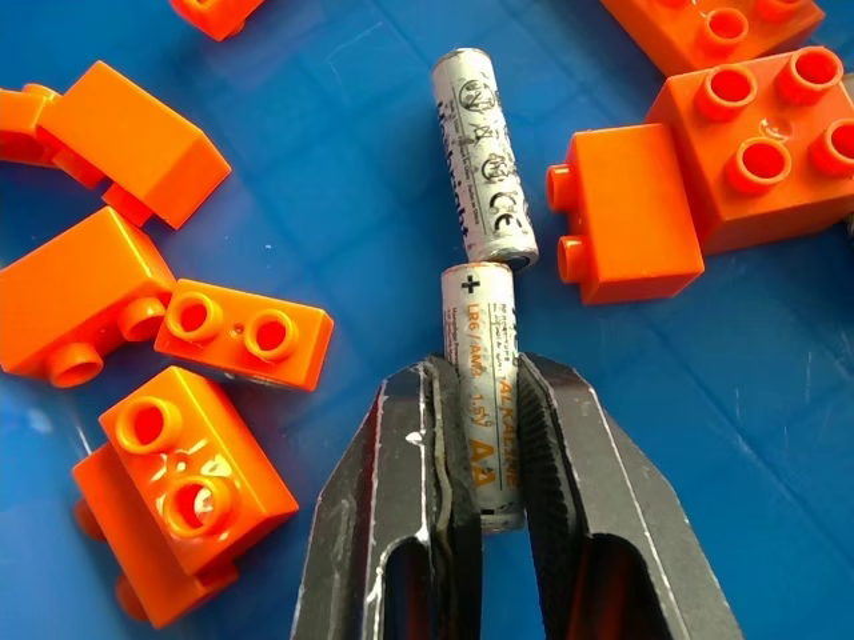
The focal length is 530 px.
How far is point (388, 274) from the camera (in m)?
0.112
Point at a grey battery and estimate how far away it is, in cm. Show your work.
Location: (482, 160)
Opposite edges: (448, 168), (513, 154)
Size in pixels = sqrt((513 - 448)**2 + (168 - 154)**2) = 66 px
True size ~ 1.3 cm
Depth = focal length * true size / size in pixels = 530 * 1.3 / 66 = 10.4 cm
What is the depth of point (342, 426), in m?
0.104
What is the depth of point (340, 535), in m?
0.059
